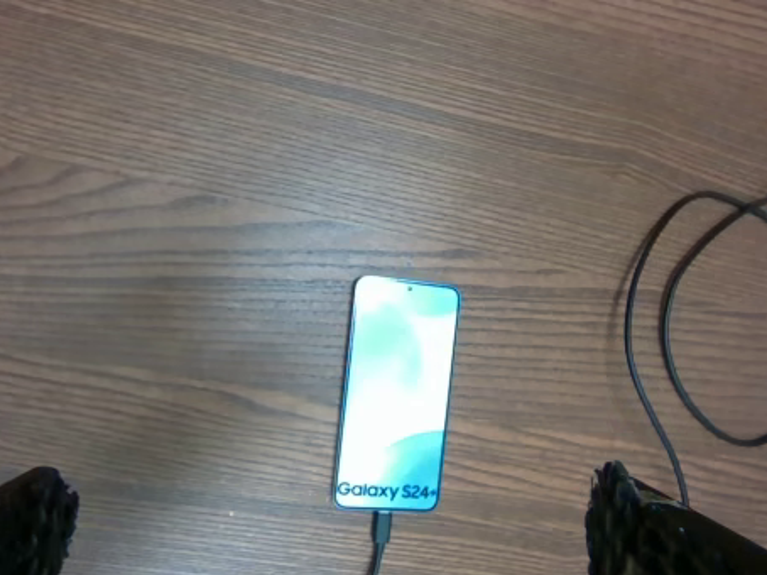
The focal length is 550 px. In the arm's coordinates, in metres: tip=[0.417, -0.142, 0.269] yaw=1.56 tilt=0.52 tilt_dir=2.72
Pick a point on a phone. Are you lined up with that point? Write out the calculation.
Phone: at (396, 393)
Spot straight below the gripper: (242, 360)
Error right in the image ~ 0.103 m
Error up in the image ~ -0.022 m
Image right, in the arm's axes = (cos(yaw), sin(yaw)) = (cos(1.56), sin(1.56)) = (0.011, 1.000)
Image up, in the arm's axes = (-sin(yaw), cos(yaw)) = (-1.000, 0.011)
Move = error right * image right + error up * image up = 0.103 * (0.011, 1.000) + (-0.022) * (-1.000, 0.011) = (0.023, 0.103) m
Target = tip + move = (0.417, -0.142) + (0.023, 0.103) = (0.440, -0.039) m
Distance to move = sqrt(0.023**2 + 0.103**2) = 0.106 m
Lined up (within 0.02 m)? 0.106 >= 0.02, so no
